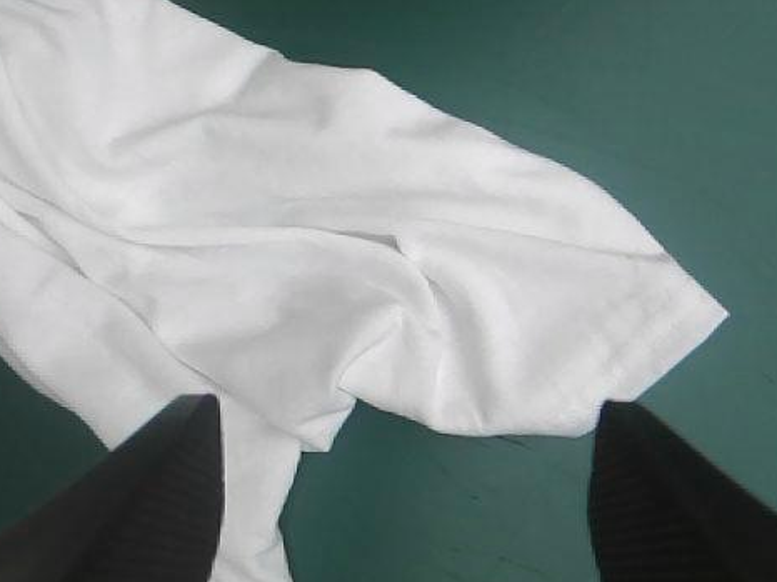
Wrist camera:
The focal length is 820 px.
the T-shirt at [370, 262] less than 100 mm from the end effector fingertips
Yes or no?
No.
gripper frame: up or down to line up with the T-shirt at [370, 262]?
Down.
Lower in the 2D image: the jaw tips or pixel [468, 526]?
Pixel [468, 526].
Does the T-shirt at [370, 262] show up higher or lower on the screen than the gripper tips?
Higher.
